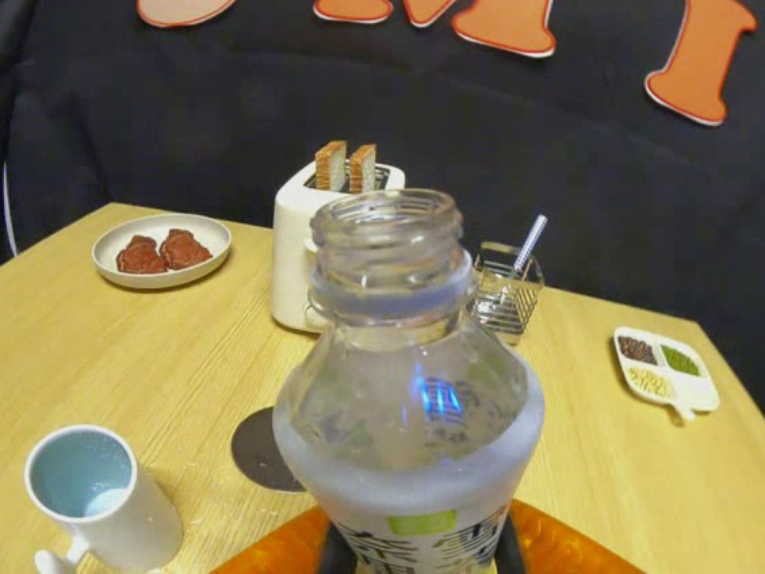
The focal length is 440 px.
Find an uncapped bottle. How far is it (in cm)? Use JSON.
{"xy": [409, 413], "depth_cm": 8.0}
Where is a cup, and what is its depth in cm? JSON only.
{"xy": [98, 497], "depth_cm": 21.9}
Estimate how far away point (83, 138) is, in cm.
57.9
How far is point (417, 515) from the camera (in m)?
0.080
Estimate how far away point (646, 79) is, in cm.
47.0
